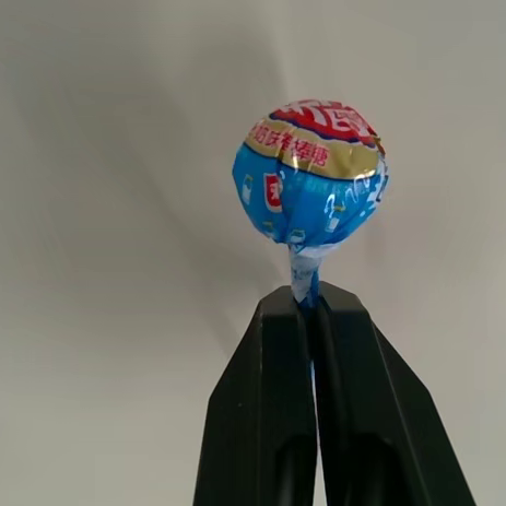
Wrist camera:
Question: Give your best guess for how wide the blue lollipop is. Report lengths in centimetres. Reply in plain English.
Answer: About 2.8 cm across.

